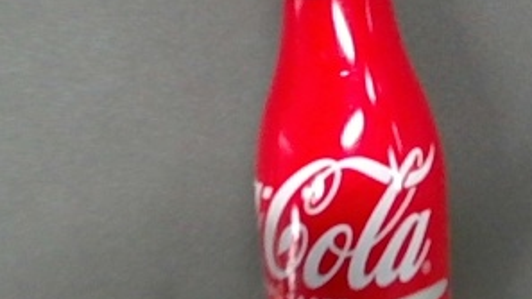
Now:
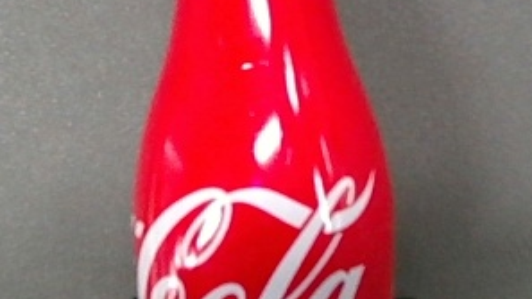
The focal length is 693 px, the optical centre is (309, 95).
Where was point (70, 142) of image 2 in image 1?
[179, 128]
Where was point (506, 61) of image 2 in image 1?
[512, 53]
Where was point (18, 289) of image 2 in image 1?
[141, 243]
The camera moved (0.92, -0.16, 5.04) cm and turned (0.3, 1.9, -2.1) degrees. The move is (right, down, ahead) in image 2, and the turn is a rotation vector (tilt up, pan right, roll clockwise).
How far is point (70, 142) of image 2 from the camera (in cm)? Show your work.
Same point in image 1: (179, 128)
Lens distortion: small
With the camera's turn undone = (179, 128) rotated by (-0.3, -1.9, 2.1) degrees = (154, 127)
Disparity in x = 154 - 70 = 84 px
Pixels from centre = 154 - 309 = -155 px
Depth = (focal length * move right - pixels from centre * move ahead) / disparity = (693 * 0.92 - (-155) * 5.04) / 84 = (637.56 - (-781.2)) / 84 = 1418.76 / 84 = 16.9 cm
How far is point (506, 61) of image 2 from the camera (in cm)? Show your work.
Same point in image 1: (512, 53)
Lens distortion: small
With the camera's turn undone = (512, 53) rotated by (-0.3, -1.9, 2.1) degrees = (489, 64)
Disparity in x = 489 - 506 = -17 px
Pixels from centre = 489 - 309 = 180 px
Depth = (focal length * move right - pixels from centre * move ahead) / disparity = (693 * 0.92 - 180 * 5.04) / (-17) = (637.56 - 907.2) / (-17) = -269.64 / (-17) = 15.9 cm
